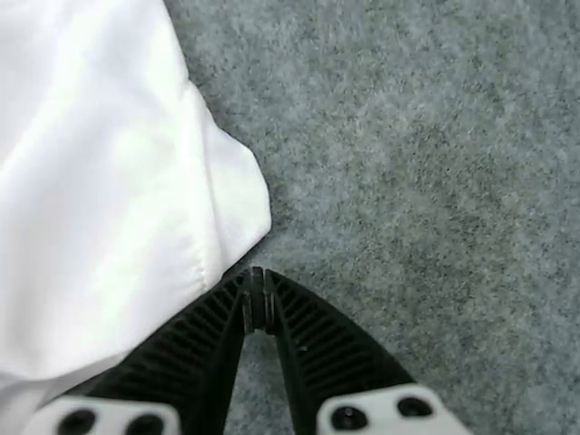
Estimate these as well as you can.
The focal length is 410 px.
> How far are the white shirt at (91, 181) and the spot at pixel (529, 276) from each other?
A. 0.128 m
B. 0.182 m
B
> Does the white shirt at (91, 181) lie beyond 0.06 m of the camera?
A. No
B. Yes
B
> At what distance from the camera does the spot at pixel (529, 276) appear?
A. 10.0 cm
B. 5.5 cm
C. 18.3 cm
C
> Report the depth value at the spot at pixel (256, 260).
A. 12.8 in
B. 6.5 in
B
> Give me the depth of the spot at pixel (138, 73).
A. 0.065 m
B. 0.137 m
B
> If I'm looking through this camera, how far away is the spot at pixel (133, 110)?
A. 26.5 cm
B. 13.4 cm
B
